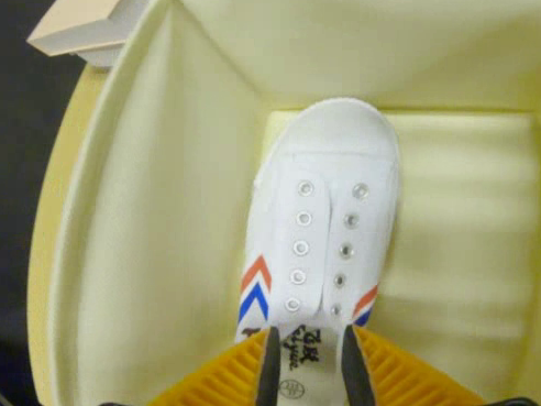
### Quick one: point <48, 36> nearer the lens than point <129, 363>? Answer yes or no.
no

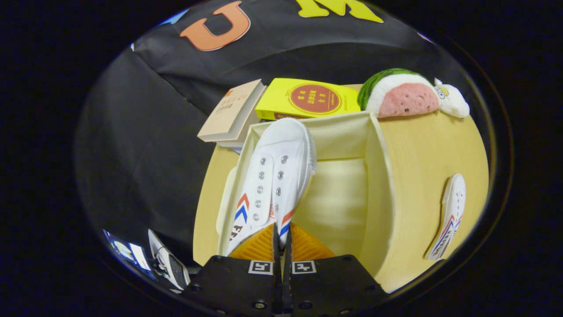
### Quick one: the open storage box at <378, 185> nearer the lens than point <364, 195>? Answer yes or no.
yes

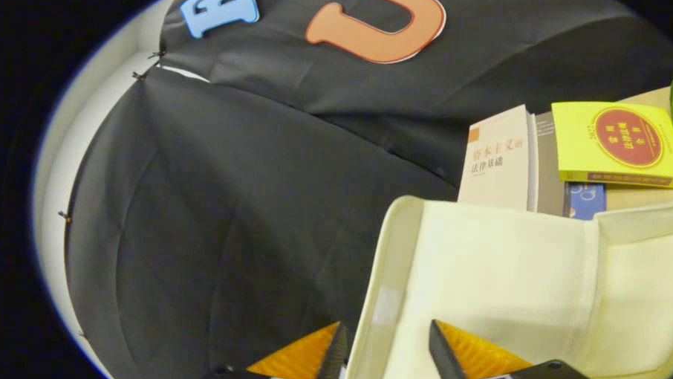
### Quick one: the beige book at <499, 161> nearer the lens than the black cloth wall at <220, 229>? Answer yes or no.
yes

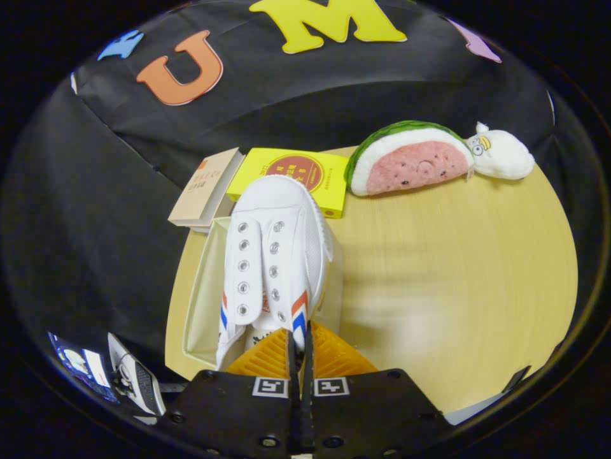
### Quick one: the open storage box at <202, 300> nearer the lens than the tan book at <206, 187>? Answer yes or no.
yes

